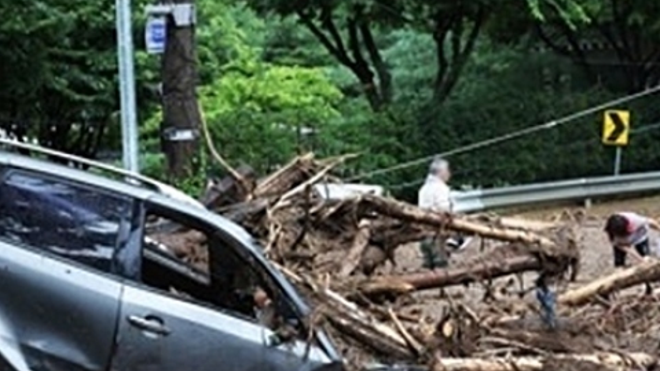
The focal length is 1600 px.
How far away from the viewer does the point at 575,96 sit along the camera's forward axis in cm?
3394

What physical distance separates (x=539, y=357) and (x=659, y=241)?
5558 millimetres

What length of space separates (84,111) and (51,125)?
2.74 ft

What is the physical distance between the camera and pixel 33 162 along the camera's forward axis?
9.29 m

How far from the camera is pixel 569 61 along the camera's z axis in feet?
119

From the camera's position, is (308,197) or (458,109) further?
(458,109)

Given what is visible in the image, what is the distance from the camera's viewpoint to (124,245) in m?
9.28

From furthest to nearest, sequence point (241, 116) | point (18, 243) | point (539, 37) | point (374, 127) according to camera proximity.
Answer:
point (539, 37) → point (374, 127) → point (241, 116) → point (18, 243)

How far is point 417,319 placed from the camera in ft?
37.3

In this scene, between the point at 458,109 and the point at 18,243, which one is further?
the point at 458,109

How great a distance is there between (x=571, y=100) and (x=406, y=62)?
509 cm

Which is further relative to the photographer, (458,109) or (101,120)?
(458,109)

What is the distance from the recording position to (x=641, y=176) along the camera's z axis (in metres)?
33.3

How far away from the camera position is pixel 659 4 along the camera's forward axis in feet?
109

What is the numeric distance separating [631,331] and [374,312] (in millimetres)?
1864

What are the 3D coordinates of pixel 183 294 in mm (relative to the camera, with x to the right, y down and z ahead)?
(-878, 655, 9580)

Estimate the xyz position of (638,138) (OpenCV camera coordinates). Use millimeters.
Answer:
(6707, -1031, 34725)

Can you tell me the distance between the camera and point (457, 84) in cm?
3359

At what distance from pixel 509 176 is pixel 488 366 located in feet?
73.0

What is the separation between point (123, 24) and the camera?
16.9m

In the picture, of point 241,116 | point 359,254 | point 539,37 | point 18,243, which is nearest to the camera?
point 18,243

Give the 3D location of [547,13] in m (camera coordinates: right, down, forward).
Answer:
(4.33, -3.43, 31.74)

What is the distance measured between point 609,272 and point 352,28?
56.8 feet
